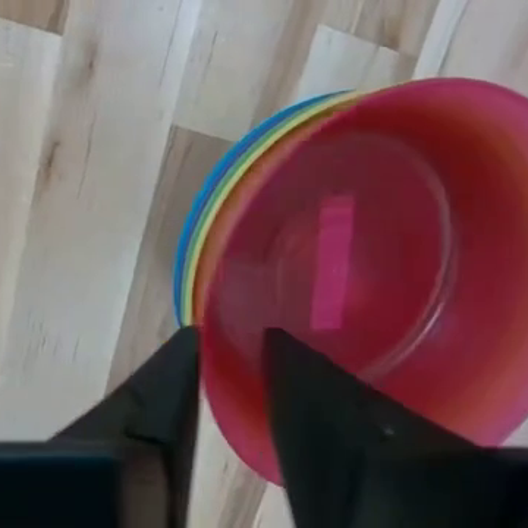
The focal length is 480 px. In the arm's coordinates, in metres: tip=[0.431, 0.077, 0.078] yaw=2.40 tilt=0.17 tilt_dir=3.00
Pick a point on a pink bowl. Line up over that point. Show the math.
Pink bowl: at (412, 250)
Where the gripper would land: (190, 262)
Gap right in the picture ≈ 0.071 m
Gap up in the picture ≈ 0.011 m
Picture right, in the arm's axes = (cos(yaw), sin(yaw)) = (cos(2.40), sin(2.40)) = (-0.737, 0.675)
Picture up, in the arm's axes = (-sin(yaw), cos(yaw)) = (-0.675, -0.737)
Move = gap right · picture right + gap up · picture up = 0.071 · (-0.737, 0.675) + 0.011 · (-0.675, -0.737) = (-0.060, 0.040) m
Target = tip + move = (0.431, 0.077) + (-0.060, 0.040) = (0.371, 0.117) m
Distance to move = √((-0.060)² + 0.040²) = 0.072 m
Already lined up (within 0.02 m)? 0.072 ≥ 0.02, so no
